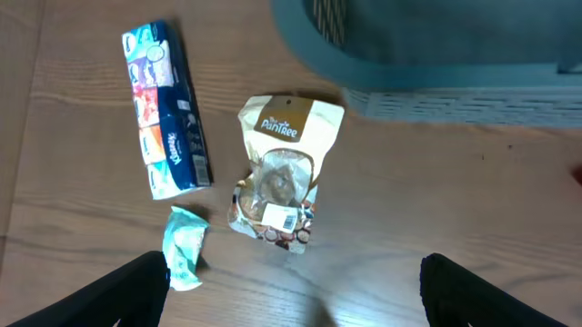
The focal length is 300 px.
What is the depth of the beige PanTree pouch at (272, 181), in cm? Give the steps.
Physical size ≈ 21.1 cm
Opposite edges: (257, 238), (295, 97)
Apparent size = √((295 - 257)² + (238 - 97)²) = 146 px
Depth = focal length · physical size / apparent size = 300 · 21.1 / 146 = 43.4 cm
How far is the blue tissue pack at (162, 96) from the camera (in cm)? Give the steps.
Physical size ≈ 26.3 cm
Opposite edges: (148, 23), (182, 193)
Apparent size = √((182 - 148)² + (193 - 23)²) = 173 px
Depth = focal length · physical size / apparent size = 300 · 26.3 / 173 = 45.6 cm
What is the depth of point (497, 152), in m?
0.406
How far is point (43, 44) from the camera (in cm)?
54.3
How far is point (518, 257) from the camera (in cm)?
39.3
